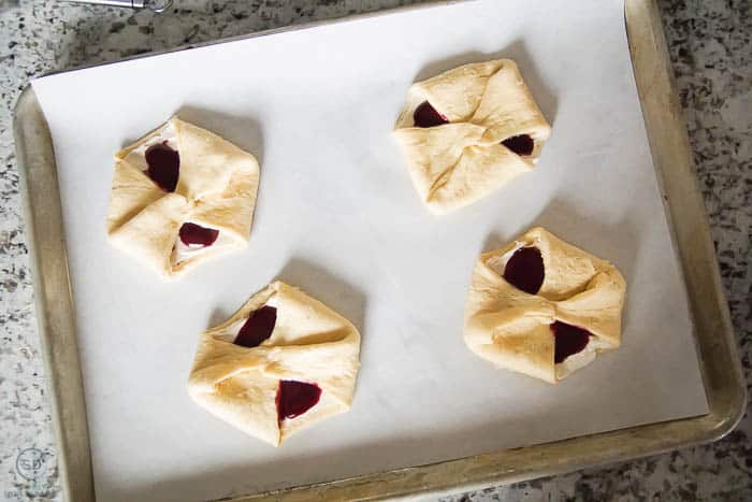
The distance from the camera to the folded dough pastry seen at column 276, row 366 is 27 inches.
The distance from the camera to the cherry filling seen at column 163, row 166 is 29 inches.
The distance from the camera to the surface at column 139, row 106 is 29 inches.
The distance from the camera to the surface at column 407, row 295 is 28 inches.
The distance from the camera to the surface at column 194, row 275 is 28 inches.
